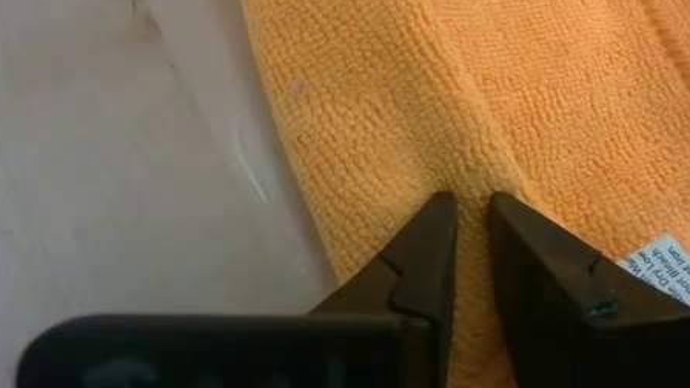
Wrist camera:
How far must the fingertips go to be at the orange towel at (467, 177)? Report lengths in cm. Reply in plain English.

Roughly 0.9 cm.

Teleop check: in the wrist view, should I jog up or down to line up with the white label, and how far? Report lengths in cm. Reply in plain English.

That's 1.9 cm down, gripper frame.

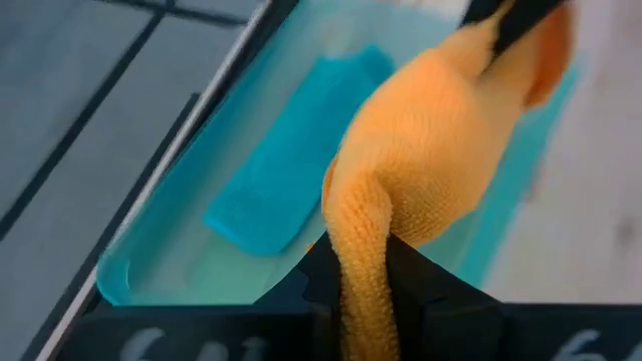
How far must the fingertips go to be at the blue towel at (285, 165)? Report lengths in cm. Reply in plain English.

Roughly 13.4 cm.

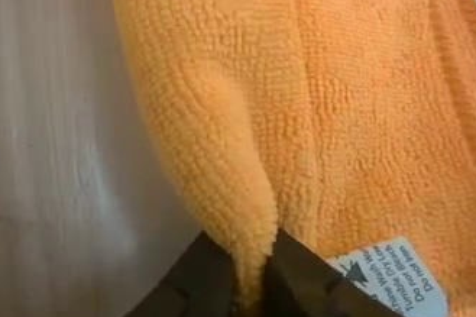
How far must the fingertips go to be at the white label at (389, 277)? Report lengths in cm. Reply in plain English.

Roughly 4.2 cm.

